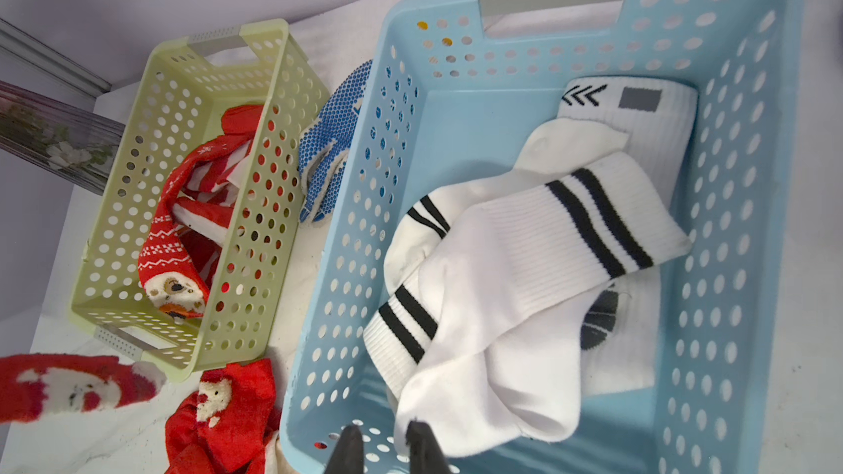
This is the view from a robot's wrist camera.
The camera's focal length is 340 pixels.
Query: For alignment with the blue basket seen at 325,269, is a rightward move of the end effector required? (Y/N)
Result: N.
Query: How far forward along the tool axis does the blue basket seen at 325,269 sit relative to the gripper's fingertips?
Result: 12.5 centimetres.
